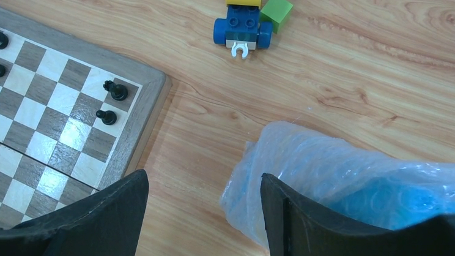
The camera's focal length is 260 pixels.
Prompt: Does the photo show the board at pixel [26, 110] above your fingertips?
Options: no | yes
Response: yes

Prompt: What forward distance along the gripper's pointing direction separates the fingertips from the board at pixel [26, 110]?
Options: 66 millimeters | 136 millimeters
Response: 136 millimeters

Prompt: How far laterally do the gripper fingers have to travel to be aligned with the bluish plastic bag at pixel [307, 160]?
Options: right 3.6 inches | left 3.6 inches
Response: right 3.6 inches

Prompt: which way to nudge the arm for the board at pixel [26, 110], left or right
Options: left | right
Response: left

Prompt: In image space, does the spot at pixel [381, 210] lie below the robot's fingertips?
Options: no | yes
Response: yes

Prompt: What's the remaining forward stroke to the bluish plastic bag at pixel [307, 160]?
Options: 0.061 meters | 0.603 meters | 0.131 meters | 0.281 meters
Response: 0.061 meters

